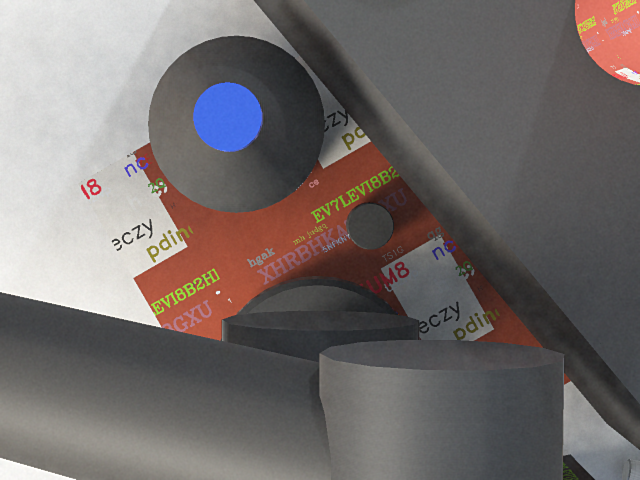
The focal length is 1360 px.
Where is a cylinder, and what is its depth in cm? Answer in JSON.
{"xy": [370, 225], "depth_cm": 87.8}
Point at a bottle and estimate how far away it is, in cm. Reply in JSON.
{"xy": [236, 124], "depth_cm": 59.6}
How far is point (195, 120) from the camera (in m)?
0.596
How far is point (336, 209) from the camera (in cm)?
90.9
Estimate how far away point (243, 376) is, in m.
0.611
